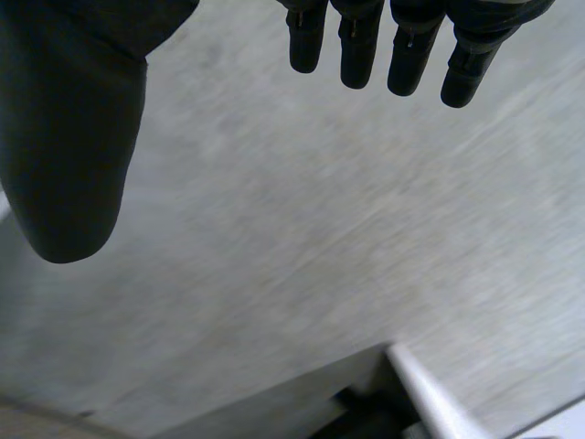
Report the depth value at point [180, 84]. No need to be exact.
613 millimeters
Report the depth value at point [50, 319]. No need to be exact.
809 millimeters
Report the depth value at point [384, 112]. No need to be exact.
714 millimeters
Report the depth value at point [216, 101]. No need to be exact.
638 millimeters
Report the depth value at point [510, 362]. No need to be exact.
1302 millimeters
